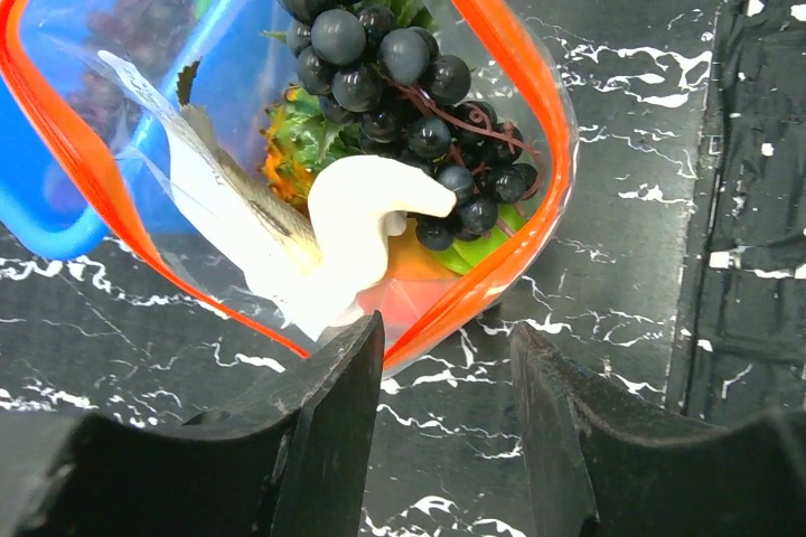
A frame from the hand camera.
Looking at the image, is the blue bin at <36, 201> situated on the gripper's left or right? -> To bring the tool in line with the blue bin at <36, 201>, nudge it left.
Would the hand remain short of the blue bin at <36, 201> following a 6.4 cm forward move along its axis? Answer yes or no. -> yes
